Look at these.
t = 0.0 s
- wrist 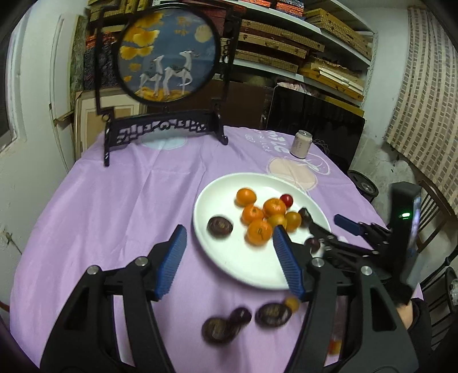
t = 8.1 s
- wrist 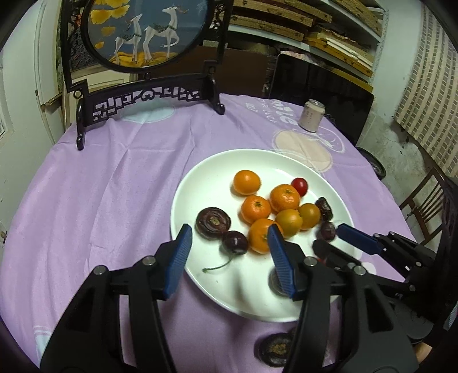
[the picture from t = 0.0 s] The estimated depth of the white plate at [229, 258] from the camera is 246 millimetres.
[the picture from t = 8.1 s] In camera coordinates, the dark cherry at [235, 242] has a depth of 177 millimetres.
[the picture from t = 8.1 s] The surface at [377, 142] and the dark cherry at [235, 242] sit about 1686 millimetres from each other.
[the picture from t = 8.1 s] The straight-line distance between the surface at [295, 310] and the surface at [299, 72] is 1212 millimetres.
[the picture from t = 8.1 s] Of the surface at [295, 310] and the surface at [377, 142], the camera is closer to the surface at [295, 310].
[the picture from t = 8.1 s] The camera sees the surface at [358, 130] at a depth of 1221 millimetres.
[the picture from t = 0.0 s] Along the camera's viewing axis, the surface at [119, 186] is 332 millimetres out.
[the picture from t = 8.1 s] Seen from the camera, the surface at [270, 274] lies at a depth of 181 millimetres.
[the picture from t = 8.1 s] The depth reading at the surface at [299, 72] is 913 millimetres.
